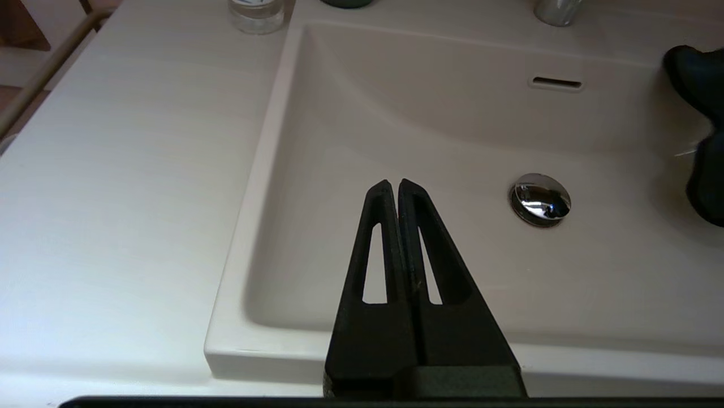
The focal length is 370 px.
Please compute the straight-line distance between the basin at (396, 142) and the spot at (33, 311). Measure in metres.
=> Approx. 0.371 m.
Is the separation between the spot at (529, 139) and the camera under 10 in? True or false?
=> False.
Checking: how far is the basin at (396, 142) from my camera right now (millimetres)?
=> Approx. 446 mm.
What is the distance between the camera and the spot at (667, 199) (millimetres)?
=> Approx. 438 mm.
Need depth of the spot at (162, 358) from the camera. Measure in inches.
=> Approx. 10.4 in.
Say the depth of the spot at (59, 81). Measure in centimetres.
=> Approx. 39.8 cm.
